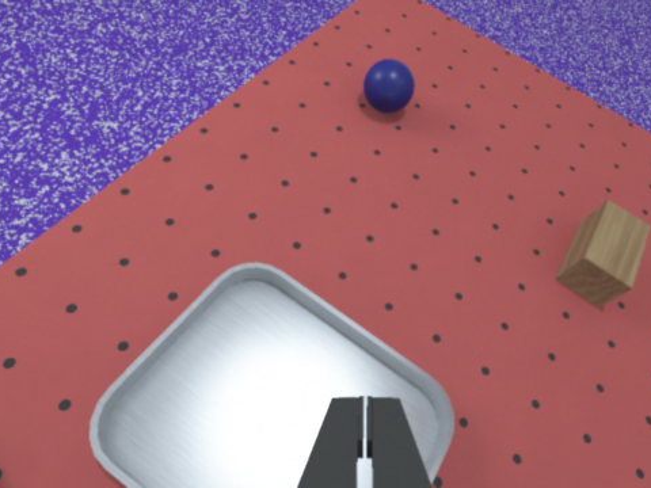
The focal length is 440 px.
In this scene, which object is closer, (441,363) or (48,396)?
(48,396)

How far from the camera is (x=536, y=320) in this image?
1.304 ft

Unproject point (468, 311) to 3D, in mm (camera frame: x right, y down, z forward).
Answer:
(131, 61, 392)

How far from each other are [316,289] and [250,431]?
122 mm

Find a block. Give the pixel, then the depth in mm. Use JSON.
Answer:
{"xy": [604, 254], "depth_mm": 388}

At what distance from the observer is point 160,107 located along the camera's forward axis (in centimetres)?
137.5

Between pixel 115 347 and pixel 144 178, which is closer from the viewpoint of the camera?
pixel 115 347

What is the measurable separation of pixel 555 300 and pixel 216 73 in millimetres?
1364

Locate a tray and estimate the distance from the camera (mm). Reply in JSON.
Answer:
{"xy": [254, 389], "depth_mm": 330}

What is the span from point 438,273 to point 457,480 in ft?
0.56

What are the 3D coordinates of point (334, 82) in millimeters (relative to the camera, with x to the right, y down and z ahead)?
(12, -189, 515)

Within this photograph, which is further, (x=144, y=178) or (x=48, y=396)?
(x=144, y=178)

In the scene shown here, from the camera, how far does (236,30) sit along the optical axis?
1610 millimetres

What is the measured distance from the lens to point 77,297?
0.35 meters

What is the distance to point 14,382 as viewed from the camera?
314 millimetres

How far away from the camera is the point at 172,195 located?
0.41 meters

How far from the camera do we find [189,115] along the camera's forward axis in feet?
4.52

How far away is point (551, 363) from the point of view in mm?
378

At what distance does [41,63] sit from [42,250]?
1.31 metres

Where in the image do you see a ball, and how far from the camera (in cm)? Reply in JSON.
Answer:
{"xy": [388, 86], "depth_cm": 45.8}
